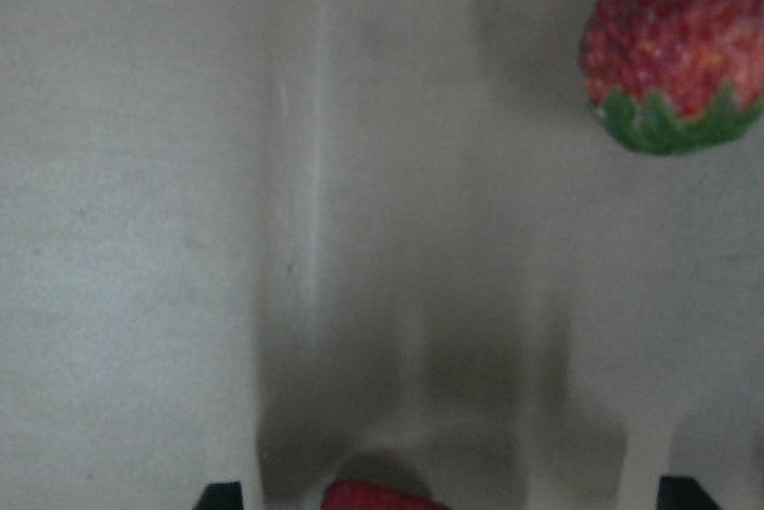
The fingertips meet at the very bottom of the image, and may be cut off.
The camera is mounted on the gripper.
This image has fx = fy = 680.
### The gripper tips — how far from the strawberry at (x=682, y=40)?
0.112m

